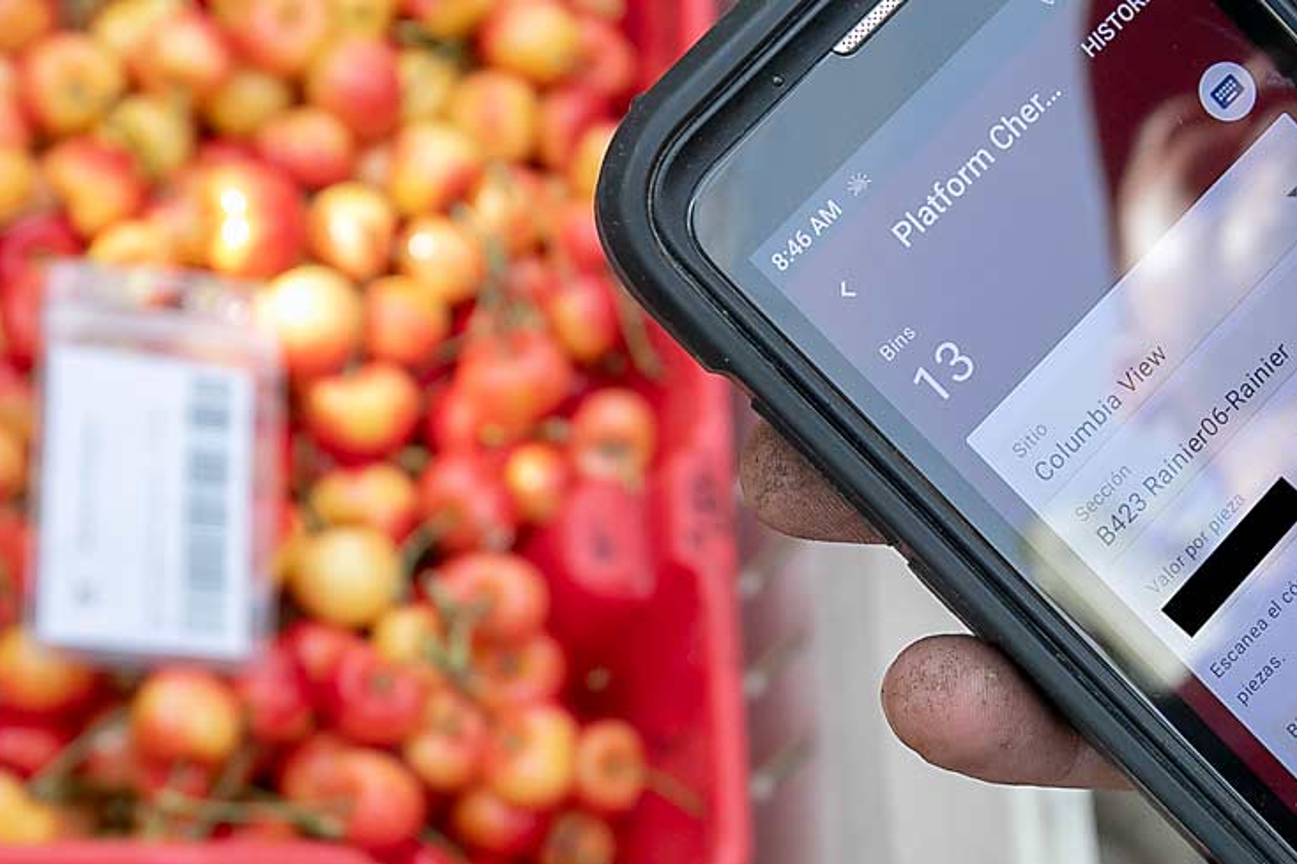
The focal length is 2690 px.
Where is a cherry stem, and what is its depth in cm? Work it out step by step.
Pixel: (250, 813)
Edge pixels: (156, 799), (343, 826)
Size in pixels = sqrt((343 - 156)^2 + (826 - 799)^2) = 189 px
Physical size ≈ 3.8 cm
Distance = focal length * physical size / size in pixels = 2690 * 3.8 / 189 = 54.1 cm
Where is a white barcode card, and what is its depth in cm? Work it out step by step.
Pixel: (147, 504)
Edge pixels: (136, 352), (154, 656)
Size in pixels = sqrt((154 - 136)^2 + (656 - 352)^2) = 305 px
Physical size ≈ 6.0 cm
Distance = focal length * physical size / size in pixels = 2690 * 6.0 / 305 = 52.9 cm
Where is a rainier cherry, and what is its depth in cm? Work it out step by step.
Pixel: (493, 594)
Edge pixels: (432, 573), (546, 613)
Size in pixels = sqrt((546 - 432)^2 + (613 - 573)^2) = 121 px
Physical size ≈ 2.6 cm
Distance = focal length * physical size / size in pixels = 2690 * 2.6 / 121 = 57.8 cm
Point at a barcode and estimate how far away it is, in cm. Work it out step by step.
Pixel: (207, 507)
Edge pixels: (204, 635), (209, 377)
Size in pixels = sqrt((209 - 204)^2 + (635 - 377)^2) = 258 px
Physical size ≈ 5.1 cm
Distance = focal length * physical size / size in pixels = 2690 * 5.1 / 258 = 53.2 cm
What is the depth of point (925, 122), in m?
0.401
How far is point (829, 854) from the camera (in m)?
0.565
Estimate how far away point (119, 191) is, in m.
0.578
